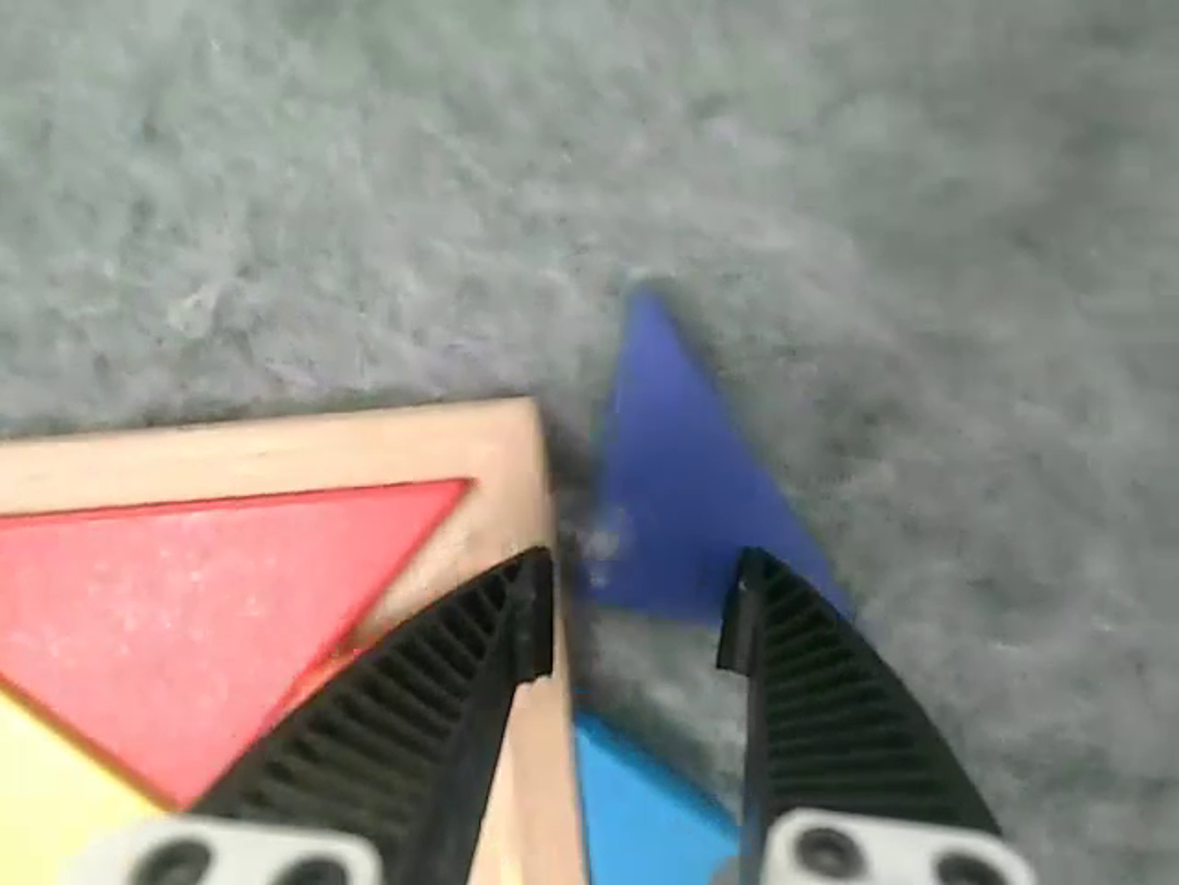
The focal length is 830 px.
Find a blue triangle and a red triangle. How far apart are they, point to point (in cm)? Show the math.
Blue triangle: pixel (686, 493), depth ≈ 13.1 cm
Red triangle: pixel (161, 625), depth ≈ 13.3 cm
Difference in the image plane ≈ 8.6 cm
Depth difference = 13.3 − 13.1 = 0.2 cm
Total distance = √(difference in the image plane² + depth difference²) = √(8.6² + 0.2²) = 8.6 cm
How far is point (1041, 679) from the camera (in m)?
0.143
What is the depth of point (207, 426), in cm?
12.9
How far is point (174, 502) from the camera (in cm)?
13.0
